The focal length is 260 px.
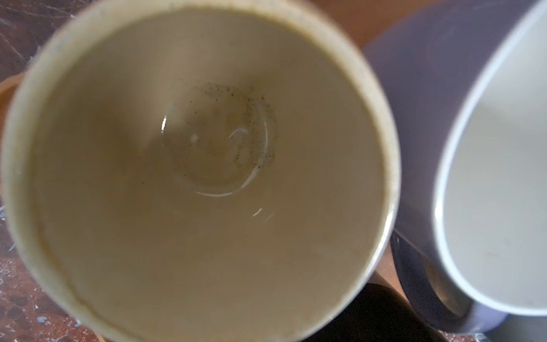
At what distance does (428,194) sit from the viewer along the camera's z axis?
6.9cm

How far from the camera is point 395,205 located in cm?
6.8

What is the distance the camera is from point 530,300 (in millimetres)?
85

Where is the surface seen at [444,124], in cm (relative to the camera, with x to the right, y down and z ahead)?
(3.7, -0.9, 6.5)

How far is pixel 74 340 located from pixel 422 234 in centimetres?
22.4

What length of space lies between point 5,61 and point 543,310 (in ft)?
0.73

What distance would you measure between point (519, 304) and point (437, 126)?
58 millimetres

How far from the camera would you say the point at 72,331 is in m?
0.16

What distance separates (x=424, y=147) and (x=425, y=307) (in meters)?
0.09

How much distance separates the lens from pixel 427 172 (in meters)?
0.07

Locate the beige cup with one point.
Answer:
(197, 163)

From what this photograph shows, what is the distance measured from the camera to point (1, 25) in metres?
0.11

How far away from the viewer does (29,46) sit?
0.370 ft

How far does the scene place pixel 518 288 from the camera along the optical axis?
8.8 centimetres

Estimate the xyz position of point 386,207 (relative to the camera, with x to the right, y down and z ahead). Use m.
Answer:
(0.027, 0.009, 0.068)
